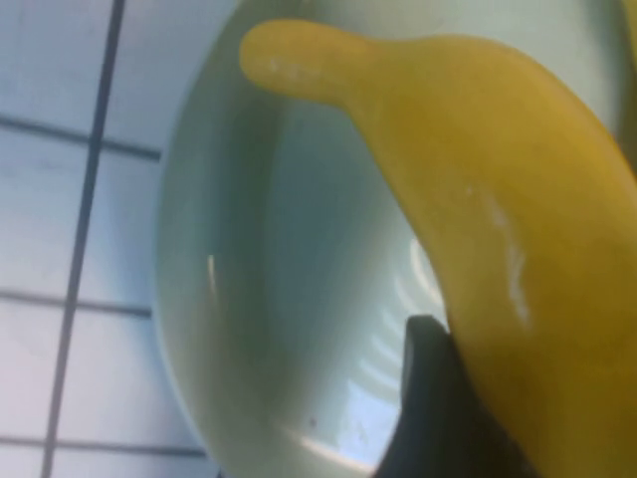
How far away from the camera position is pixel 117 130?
15.0 centimetres

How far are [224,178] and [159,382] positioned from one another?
0.063m

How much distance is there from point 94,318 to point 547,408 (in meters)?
0.120

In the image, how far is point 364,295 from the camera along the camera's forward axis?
0.564 feet

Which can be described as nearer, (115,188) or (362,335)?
(115,188)

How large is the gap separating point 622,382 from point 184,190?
0.342ft

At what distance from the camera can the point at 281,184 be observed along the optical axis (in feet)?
0.516

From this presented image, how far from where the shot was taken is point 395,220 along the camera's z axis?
0.167m

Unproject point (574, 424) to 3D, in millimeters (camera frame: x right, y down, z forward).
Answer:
(36, 24, 84)

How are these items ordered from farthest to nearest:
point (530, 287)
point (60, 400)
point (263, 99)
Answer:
point (60, 400) → point (263, 99) → point (530, 287)

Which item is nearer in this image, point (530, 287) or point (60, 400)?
point (530, 287)

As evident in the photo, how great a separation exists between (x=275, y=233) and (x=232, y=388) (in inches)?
1.78

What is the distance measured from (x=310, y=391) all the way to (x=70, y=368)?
0.219 ft

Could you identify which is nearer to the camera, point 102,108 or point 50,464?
point 102,108

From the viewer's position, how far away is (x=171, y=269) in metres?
0.153

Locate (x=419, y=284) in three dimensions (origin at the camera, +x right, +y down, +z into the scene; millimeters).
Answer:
(30, 9, 174)

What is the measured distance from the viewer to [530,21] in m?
0.160

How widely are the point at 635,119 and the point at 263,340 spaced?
0.122 m

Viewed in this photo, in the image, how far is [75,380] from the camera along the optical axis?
16.7cm

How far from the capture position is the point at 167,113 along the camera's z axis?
0.151 metres

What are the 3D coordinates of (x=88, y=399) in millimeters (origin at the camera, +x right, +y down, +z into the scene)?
(-63, 41, 169)

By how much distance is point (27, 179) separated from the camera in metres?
0.149

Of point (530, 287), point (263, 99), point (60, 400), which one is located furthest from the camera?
point (60, 400)
